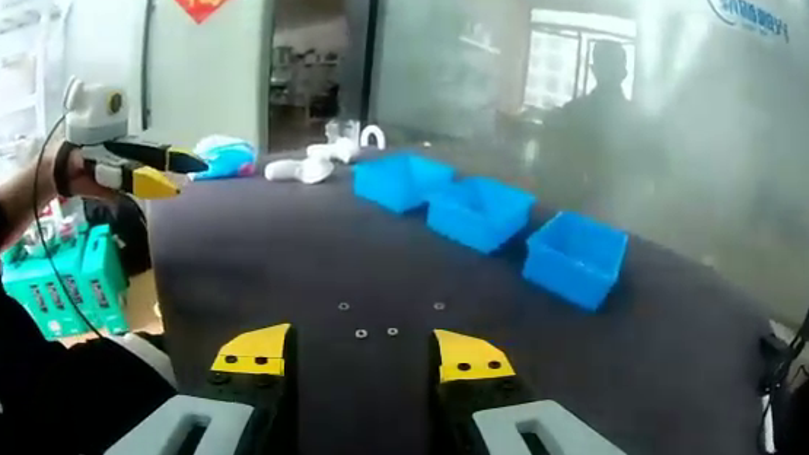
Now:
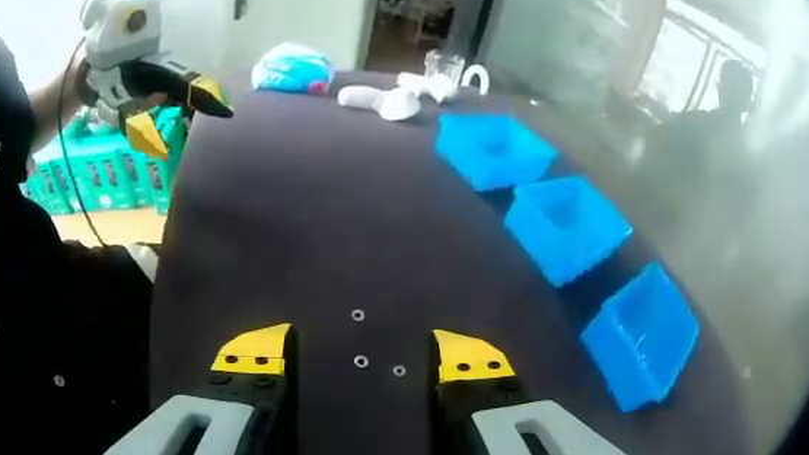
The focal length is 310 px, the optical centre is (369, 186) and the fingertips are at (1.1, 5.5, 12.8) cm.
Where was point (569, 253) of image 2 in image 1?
[489, 223]
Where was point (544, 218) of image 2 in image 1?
[460, 208]
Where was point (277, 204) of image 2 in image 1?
[248, 253]
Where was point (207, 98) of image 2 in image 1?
[185, 159]
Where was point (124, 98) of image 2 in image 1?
[122, 160]
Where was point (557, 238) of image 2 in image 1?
[476, 217]
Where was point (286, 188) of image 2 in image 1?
[250, 241]
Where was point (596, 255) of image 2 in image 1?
[516, 221]
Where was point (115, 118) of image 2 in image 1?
[118, 176]
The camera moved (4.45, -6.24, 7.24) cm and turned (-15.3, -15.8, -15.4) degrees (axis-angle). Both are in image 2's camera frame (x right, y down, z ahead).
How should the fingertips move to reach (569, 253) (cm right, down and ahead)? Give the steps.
Same point in image 1: (489, 223)
Lens distortion: too large to triangulate
Estimated depth ~ 25.6 cm
Right of the camera ~ 19.7 cm
Down from the camera ~ 6.6 cm
Offset = (right, down, depth) - fingertips = (19.7, 6.6, 25.6) - (1.1, 5.5, 12.8) = (18.6, 1.1, 12.8) cm
If I closed now, would that point be between the fingertips? no
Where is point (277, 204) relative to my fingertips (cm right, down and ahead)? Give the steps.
Same point in image 1: (248, 253)
Lens distortion: too large to triangulate
Estimated depth ~ 30.4 cm
Right of the camera ~ -9.4 cm
Down from the camera ~ 1.9 cm
Offset = (right, down, depth) - fingertips = (-9.4, 1.9, 30.4) - (1.1, 5.5, 12.8) = (-10.5, -3.6, 17.6) cm
If I closed now, would that point be between the fingertips? no
